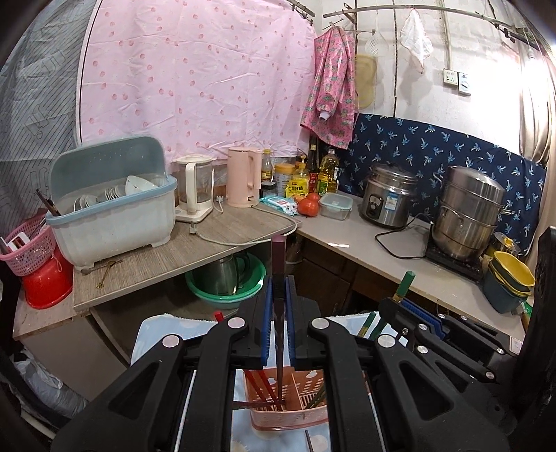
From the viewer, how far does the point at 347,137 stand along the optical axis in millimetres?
1115

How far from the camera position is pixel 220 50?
0.634m

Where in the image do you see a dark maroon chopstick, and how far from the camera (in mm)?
(278, 264), 111 mm

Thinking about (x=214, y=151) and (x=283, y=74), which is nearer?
(x=214, y=151)

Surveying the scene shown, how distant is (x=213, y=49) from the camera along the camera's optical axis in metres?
0.613

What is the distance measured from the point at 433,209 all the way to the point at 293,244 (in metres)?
0.789

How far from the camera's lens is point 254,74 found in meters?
0.812

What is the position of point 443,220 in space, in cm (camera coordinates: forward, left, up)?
(61.4, -60.7, 2.1)

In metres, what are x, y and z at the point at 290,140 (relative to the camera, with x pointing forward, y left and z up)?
(1.164, -0.068, 0.489)

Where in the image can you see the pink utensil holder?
[288,414]

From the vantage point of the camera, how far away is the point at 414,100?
0.872m

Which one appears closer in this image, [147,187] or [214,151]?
[147,187]

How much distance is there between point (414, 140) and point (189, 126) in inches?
41.49

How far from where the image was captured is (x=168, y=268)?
19.23 inches

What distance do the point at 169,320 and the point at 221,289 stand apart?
0.416 metres

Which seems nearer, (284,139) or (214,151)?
(214,151)

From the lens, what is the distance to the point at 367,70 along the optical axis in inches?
38.58

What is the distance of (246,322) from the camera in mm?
79

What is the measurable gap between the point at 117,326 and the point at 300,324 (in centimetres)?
88.8
